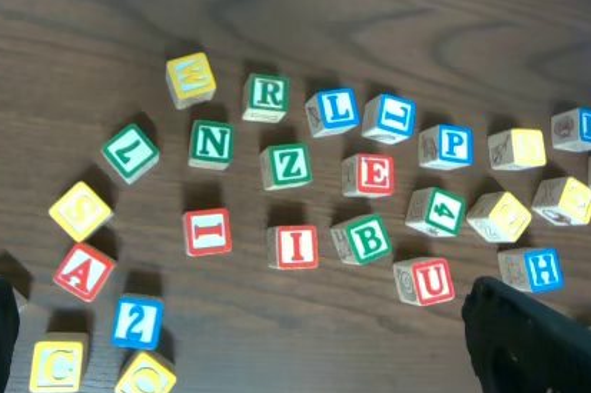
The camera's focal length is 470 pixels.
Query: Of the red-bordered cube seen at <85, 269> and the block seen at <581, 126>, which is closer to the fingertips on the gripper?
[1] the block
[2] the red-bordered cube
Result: [2]
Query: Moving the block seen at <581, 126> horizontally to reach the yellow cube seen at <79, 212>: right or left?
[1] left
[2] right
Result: [1]
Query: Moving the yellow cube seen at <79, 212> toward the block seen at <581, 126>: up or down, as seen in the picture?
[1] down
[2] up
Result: [2]
